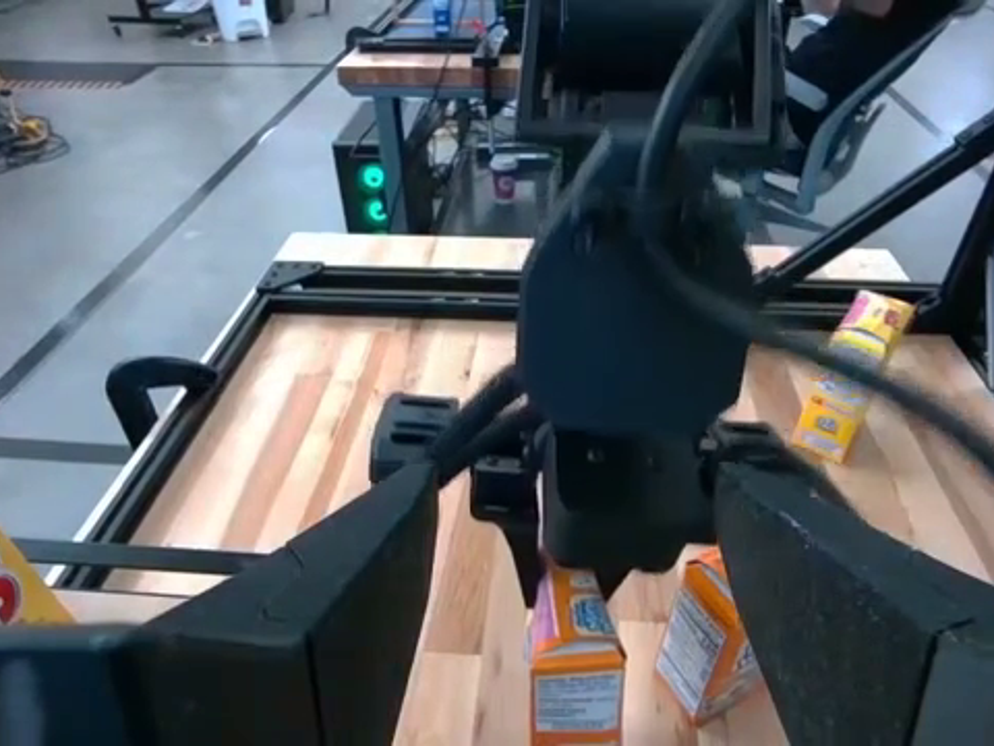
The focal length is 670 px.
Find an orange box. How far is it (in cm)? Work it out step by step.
Location: (576, 655)
Edges: (529, 654), (624, 654)
Size in the image = 624 − 529 = 95 px
Physical size ≈ 4.0 cm
Distance from the camera = focal length × physical size ÷ size in the image = 670 × 4.0 ÷ 95 = 28.2 cm
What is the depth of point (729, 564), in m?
0.101
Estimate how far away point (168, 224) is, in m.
2.885
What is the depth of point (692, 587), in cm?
34.2
